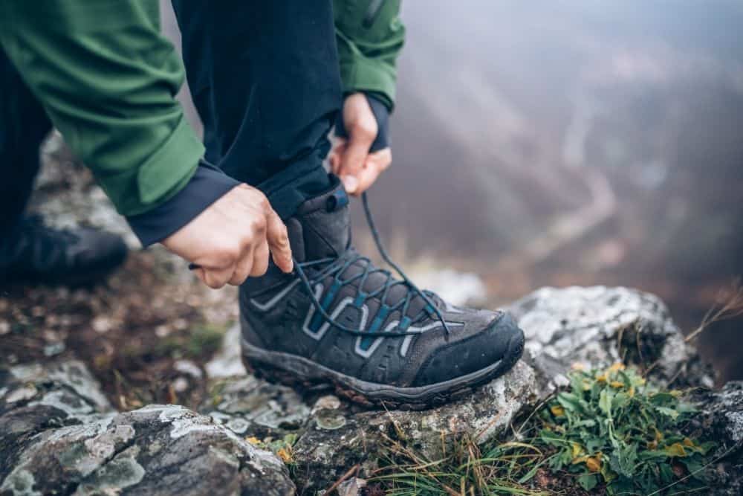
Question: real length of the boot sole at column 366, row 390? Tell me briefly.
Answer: My estimate is 29.8 centimeters.

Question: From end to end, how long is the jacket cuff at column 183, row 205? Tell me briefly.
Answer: It comes to about 9.3 centimeters.

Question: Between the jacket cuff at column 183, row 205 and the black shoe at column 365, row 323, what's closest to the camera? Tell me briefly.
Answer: Pretty sure it's the jacket cuff.

